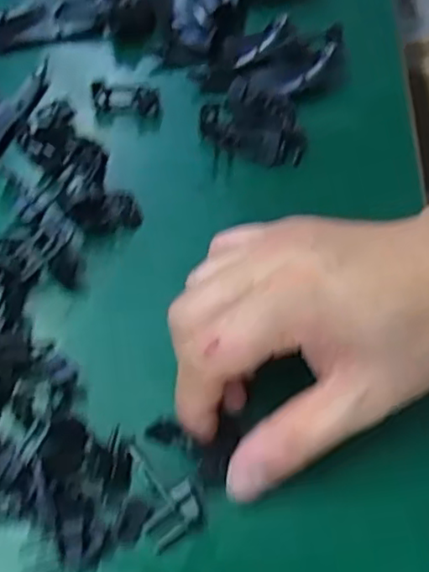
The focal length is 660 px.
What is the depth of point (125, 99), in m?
0.416
